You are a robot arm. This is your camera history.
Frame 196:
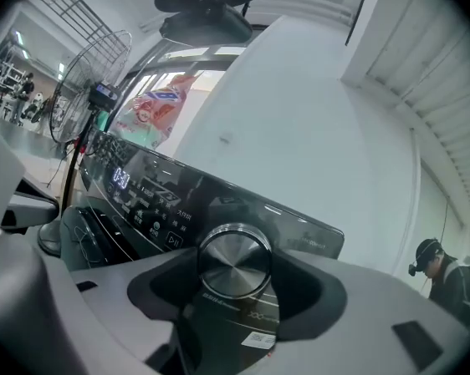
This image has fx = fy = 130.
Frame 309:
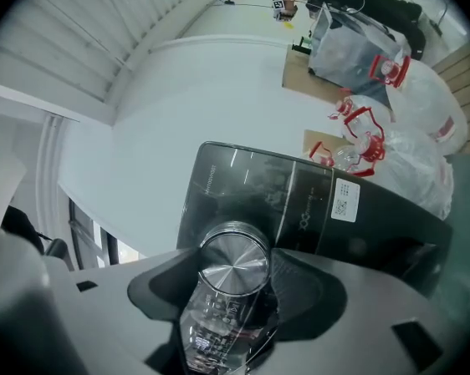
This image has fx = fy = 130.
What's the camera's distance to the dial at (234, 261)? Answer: 0.094 m.
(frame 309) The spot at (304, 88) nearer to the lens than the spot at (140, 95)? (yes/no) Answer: Yes.
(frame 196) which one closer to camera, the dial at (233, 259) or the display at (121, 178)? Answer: The dial.
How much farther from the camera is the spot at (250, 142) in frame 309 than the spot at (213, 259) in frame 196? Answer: 0.842 m.
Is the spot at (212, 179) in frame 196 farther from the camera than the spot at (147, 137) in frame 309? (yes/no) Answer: No.
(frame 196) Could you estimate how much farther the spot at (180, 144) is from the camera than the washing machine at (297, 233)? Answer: 0.991 m.
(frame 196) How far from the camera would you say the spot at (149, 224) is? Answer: 0.125 m.
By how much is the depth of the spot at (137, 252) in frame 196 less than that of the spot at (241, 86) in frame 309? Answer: 0.813 m.
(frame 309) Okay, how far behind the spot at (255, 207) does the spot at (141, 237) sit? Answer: 0.917 m.
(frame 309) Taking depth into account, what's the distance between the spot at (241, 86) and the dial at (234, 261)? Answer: 1.270 m.
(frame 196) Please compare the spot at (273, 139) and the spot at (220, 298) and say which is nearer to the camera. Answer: The spot at (220, 298).
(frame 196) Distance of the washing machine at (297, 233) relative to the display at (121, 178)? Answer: 0.234 m.
